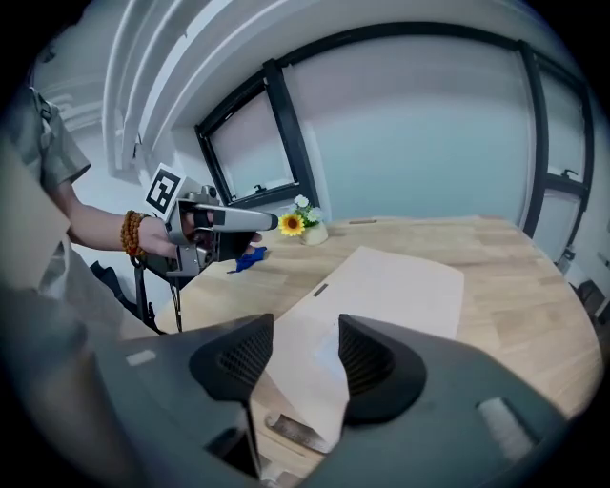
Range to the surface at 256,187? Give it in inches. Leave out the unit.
44.5
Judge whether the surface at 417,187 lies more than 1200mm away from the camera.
no
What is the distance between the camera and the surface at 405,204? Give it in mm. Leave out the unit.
803
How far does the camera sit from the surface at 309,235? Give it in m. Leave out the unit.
0.529
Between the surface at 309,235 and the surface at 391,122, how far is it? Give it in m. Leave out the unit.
0.798
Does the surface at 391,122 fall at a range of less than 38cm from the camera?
no
